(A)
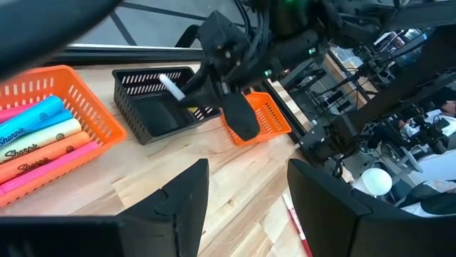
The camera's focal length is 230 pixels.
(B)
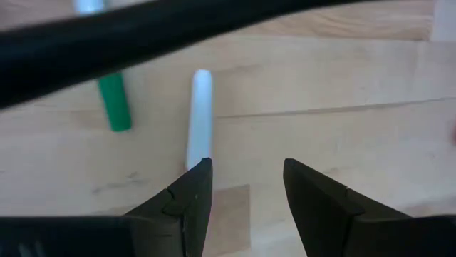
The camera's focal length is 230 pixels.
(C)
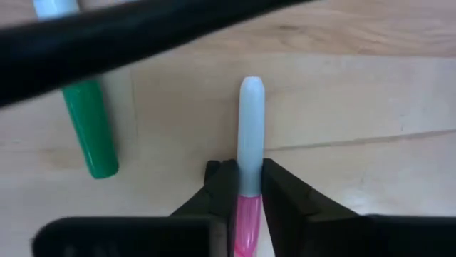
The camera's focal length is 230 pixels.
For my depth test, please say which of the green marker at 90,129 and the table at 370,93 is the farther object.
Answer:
The table
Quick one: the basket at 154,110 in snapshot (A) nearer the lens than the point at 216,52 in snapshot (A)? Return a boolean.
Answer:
False
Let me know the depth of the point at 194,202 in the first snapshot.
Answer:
7.8 centimeters
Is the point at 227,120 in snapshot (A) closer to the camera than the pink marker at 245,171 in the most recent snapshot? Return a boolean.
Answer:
False
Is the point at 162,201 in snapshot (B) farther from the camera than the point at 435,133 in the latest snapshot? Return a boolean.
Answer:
False
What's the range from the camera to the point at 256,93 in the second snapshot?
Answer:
13.2 centimeters
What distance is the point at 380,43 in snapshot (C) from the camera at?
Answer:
10.5 centimeters
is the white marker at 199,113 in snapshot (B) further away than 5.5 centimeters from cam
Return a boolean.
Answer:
True
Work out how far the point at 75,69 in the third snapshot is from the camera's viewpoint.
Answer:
7.1 centimeters
